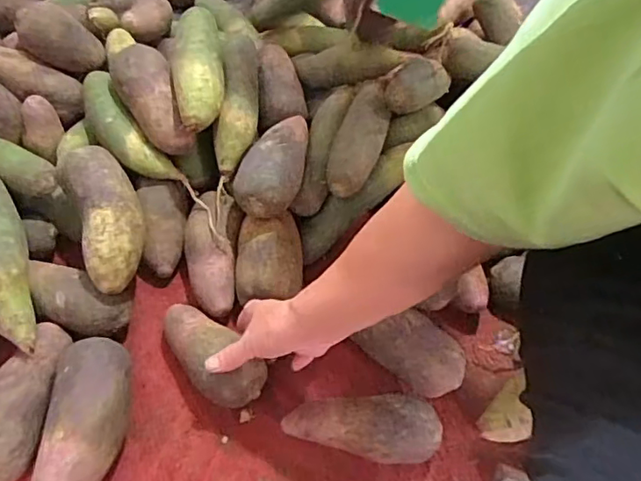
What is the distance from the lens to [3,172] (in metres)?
0.600

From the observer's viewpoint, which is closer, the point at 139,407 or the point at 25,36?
the point at 139,407

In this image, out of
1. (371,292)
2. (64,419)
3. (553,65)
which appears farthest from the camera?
(64,419)

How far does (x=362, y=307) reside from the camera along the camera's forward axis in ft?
1.403

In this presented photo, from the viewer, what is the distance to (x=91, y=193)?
1.908ft

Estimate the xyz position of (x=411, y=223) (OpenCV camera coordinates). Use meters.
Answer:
(0.063, -0.012, 0.385)

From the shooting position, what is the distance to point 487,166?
255 millimetres

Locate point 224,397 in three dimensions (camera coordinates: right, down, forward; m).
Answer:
(-0.097, 0.157, 0.534)

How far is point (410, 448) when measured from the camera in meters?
0.533

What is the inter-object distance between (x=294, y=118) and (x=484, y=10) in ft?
1.602

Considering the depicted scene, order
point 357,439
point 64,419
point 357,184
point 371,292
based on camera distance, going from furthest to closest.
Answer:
point 357,184, point 357,439, point 64,419, point 371,292

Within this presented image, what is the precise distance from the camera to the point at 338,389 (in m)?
0.607

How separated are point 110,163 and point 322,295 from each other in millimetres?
345

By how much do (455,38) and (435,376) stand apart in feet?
1.884

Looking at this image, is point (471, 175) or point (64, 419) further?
point (64, 419)

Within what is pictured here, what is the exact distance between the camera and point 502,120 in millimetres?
239

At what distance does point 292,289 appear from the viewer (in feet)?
2.015

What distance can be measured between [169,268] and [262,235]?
126 mm

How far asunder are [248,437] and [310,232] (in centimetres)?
25.5

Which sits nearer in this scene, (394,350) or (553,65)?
(553,65)

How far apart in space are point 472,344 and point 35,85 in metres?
0.656

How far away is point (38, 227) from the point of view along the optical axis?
628mm

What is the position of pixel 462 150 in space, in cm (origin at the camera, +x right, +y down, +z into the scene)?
(6.7, -4.3, 26.5)
